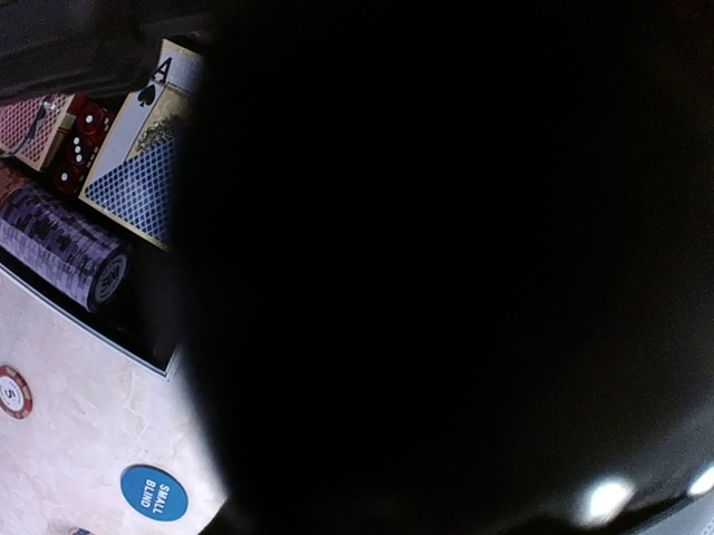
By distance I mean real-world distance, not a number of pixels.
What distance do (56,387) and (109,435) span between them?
0.156 feet

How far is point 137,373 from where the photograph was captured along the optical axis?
0.20 m

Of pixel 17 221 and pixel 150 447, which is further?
pixel 150 447

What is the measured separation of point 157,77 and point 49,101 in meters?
0.07

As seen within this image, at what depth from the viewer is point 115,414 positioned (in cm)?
20.2

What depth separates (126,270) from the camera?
176 mm

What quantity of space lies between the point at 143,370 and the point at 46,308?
0.249ft

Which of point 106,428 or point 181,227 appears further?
point 106,428

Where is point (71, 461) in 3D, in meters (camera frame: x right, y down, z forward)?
(-0.201, 0.136, 0.202)

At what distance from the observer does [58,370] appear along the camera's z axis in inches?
7.61

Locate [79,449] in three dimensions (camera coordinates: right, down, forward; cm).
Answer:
(-19.0, 12.4, 20.1)

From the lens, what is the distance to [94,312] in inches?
6.49

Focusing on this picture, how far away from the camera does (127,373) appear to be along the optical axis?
20.0cm

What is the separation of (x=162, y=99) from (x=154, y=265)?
0.08m

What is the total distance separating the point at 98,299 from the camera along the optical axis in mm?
162

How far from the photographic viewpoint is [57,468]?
7.91 inches

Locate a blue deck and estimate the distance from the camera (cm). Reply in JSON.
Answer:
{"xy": [134, 173], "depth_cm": 16.2}

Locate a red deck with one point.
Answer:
[22,123]
